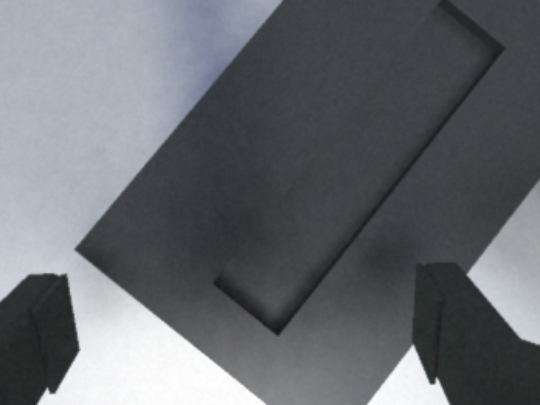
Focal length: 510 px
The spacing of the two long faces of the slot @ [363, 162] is 25 mm.
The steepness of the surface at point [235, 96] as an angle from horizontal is 0°.
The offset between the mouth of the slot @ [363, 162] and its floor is 6 mm.
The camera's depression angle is 87°.
